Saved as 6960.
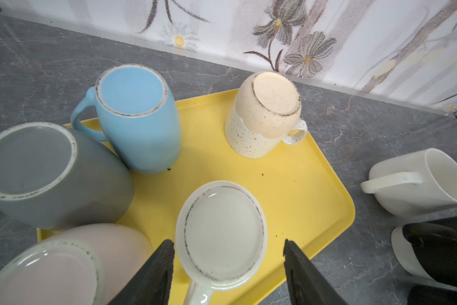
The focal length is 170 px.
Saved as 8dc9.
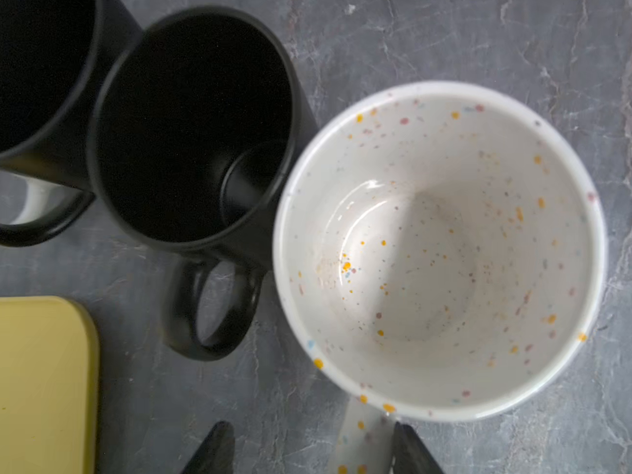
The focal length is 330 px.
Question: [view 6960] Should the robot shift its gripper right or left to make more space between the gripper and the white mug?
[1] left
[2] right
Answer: [1] left

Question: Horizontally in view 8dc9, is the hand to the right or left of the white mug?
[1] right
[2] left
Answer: [2] left

